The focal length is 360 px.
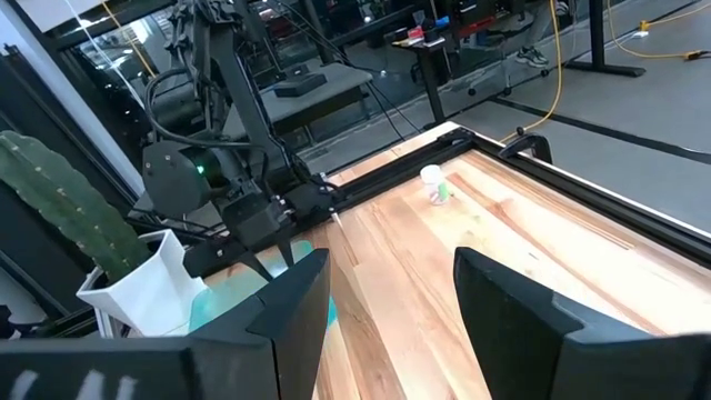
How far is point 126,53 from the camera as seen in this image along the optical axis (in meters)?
3.076

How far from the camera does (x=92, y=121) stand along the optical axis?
2928 mm

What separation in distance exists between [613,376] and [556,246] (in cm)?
44.0

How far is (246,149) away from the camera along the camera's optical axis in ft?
1.376

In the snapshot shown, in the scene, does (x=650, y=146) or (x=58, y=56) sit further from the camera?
(x=58, y=56)

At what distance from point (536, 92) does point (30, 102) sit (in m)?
3.754

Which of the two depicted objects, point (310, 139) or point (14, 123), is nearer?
point (14, 123)

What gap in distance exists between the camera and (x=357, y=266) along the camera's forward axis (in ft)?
1.786

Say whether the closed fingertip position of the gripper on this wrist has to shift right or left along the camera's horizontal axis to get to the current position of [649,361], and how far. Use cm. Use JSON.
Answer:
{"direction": "right", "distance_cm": 2.3}

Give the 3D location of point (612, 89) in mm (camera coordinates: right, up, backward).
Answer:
(1725, 762, -2460)

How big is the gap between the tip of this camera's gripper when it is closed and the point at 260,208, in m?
0.320

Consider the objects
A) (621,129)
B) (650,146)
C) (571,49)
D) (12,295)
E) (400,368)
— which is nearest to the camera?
(400,368)

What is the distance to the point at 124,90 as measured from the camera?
10.492 feet

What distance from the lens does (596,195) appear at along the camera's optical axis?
464mm

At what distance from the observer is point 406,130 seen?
10.285ft

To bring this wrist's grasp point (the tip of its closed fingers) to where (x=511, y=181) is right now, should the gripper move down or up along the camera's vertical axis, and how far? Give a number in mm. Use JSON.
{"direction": "up", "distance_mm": 48}

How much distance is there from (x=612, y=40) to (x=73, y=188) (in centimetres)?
396.6

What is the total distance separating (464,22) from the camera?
6.966 feet

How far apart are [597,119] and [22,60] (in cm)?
397.5

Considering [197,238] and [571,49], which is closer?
[197,238]

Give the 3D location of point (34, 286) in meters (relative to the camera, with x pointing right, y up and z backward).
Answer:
(-2.151, -0.566, -2.334)

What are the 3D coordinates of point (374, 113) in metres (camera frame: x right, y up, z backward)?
(0.123, 0.868, -3.640)

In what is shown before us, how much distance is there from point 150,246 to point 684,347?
643mm

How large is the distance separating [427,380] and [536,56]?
3433 mm

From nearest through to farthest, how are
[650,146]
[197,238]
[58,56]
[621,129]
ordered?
[197,238]
[650,146]
[621,129]
[58,56]

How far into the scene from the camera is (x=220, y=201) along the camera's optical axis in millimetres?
404

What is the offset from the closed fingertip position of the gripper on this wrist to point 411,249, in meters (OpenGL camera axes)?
(0.061, -0.054, -0.421)
